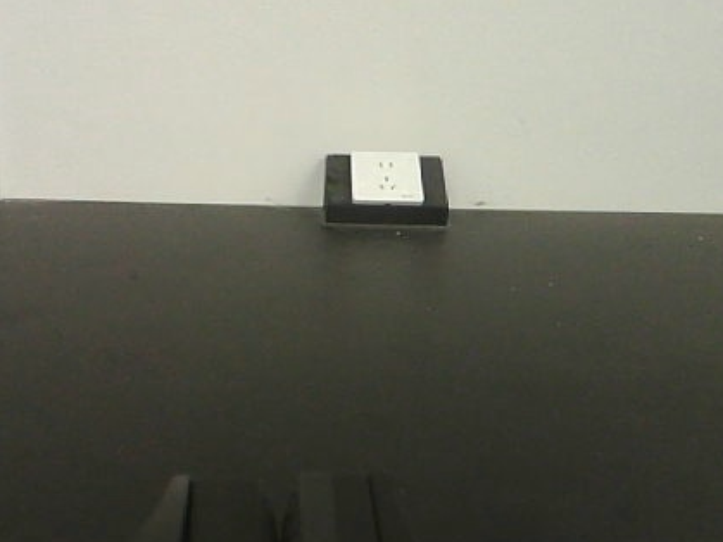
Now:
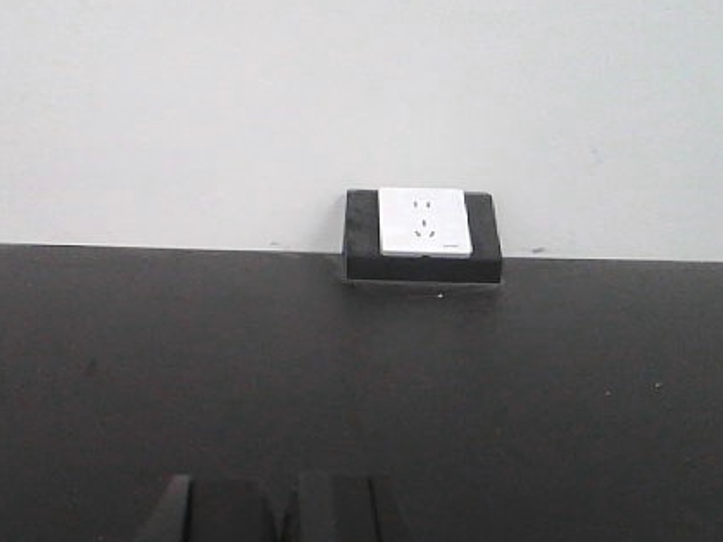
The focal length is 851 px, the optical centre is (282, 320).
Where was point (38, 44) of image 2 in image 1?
[80, 37]
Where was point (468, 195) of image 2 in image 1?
[422, 158]
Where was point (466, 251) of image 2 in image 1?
[420, 199]
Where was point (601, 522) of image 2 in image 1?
[490, 354]
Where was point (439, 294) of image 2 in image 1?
[398, 232]
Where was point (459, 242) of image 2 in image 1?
[414, 193]
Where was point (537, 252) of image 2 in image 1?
[478, 205]
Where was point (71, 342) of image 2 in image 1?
[117, 261]
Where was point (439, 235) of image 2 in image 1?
[398, 187]
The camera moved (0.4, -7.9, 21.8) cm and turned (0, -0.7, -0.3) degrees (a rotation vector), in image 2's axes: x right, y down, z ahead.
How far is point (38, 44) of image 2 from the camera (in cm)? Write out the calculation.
Same point in image 1: (80, 37)
Lens distortion: small
With the camera's turn undone = (80, 37) rotated by (0, 0.7, 0.3) degrees = (92, 37)
Shift in x = 92 − 38 = 54 px
Pixels from centre = 92 − 282 = -190 px
Depth = (focal length × move right − pixels from centre × move ahead) ÷ shift = (851 × 0.4 − (-190) × 21.8) ÷ 54 = (340.4 − (-4142)) ÷ 54 = 4482.4 ÷ 54 = 83.0 cm
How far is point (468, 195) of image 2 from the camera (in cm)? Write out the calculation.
Same point in image 1: (422, 158)
Lens distortion: small
With the camera's turn undone = (422, 158) rotated by (0, 0.7, 0.3) degrees = (434, 158)
Shift in y = 158 − 195 = -37 px
Pixels from centre = 158 − 320 = -162 px
Depth = (focal length × move down − pixels from centre × move ahead) ÷ shift = (851 × (-7.9) − (-162) × 21.8) ÷ (-37) = (-6722.9 − (-3531.6)) ÷ (-37) = -3191.3 ÷ (-37) = 86.3 cm
